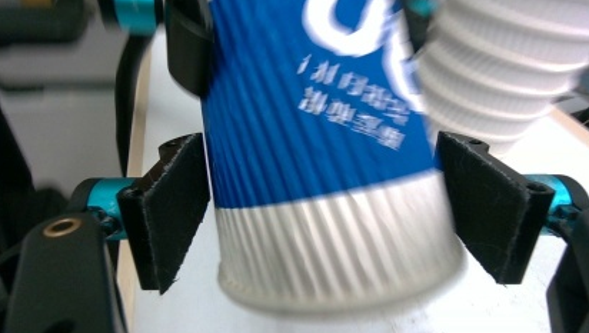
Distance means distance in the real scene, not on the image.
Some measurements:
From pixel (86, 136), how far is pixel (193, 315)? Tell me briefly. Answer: Straight line: 1.261 metres.
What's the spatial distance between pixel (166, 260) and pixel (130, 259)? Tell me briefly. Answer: Straight line: 0.174 metres.
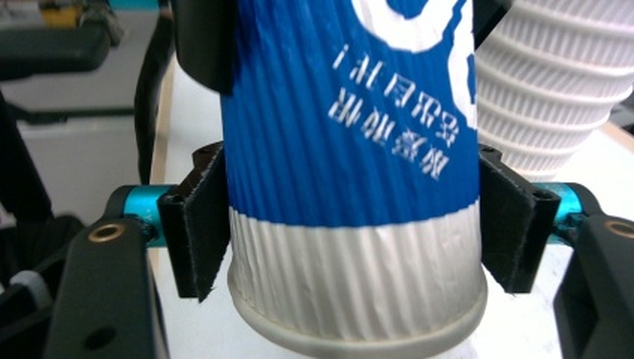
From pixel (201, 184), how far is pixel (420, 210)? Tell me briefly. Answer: Straight line: 0.054 metres.
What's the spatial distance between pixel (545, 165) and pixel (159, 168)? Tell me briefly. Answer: Straight line: 0.297 metres.
